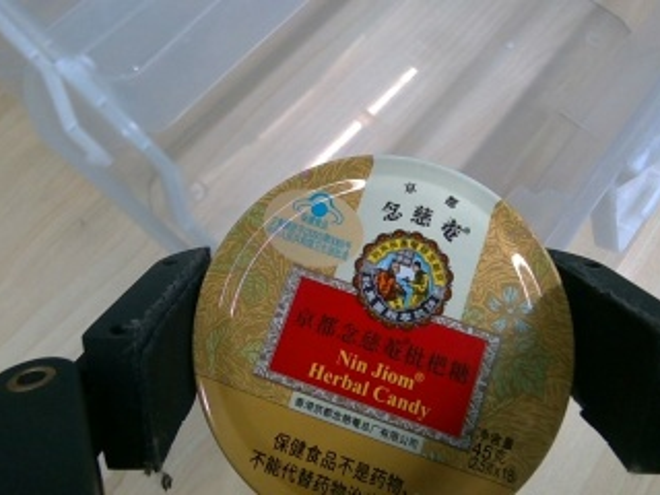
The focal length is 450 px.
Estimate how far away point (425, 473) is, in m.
0.076
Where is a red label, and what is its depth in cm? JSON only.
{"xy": [405, 372], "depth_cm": 7.7}
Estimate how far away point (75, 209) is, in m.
0.248
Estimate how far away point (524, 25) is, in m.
0.300
